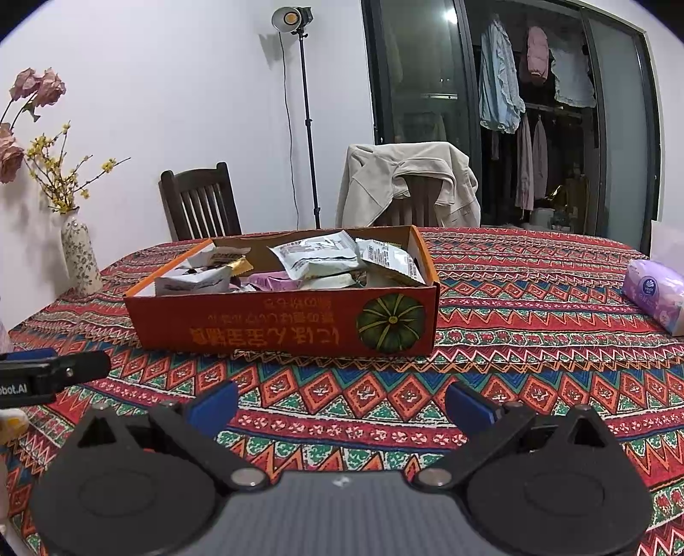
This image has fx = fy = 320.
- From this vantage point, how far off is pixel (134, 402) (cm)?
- 24.0 cm
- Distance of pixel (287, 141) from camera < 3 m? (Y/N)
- Y
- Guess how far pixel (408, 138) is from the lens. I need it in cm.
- 183.2 cm
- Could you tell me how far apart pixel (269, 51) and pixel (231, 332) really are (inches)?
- 77.4 in
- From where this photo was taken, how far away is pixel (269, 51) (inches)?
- 55.6 in
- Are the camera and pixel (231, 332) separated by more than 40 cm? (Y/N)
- N
